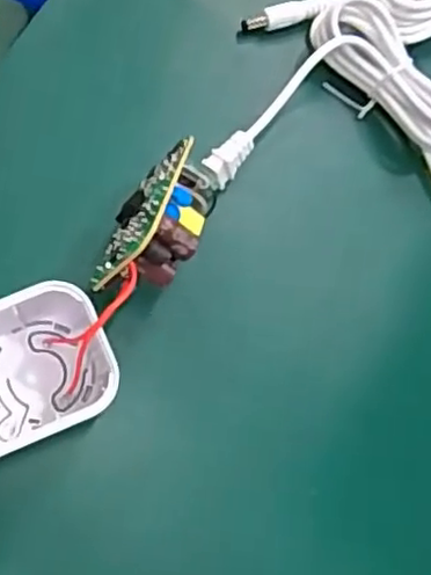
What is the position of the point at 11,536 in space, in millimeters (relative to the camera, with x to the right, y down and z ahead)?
(-88, 106, 328)

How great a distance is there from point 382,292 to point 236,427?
0.268ft

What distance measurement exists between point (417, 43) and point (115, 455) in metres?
0.22

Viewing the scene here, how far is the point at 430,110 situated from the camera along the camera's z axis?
31.6cm

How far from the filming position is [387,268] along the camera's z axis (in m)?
0.32

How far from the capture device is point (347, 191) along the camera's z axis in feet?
1.06

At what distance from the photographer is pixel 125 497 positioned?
335 millimetres

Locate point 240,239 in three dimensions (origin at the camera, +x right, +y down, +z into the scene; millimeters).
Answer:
(9, -20, 319)

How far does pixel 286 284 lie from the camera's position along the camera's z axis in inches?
12.64

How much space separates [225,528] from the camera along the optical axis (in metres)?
0.33

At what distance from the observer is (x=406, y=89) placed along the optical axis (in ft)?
1.04

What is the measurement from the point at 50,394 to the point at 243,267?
101 millimetres

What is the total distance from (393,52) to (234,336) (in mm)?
132

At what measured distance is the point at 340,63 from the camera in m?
0.32

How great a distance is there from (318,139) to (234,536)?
167 millimetres

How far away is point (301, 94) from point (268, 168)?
0.120ft

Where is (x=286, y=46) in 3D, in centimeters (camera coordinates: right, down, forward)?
(3.1, -10.6, 34.3)

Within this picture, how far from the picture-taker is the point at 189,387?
331mm
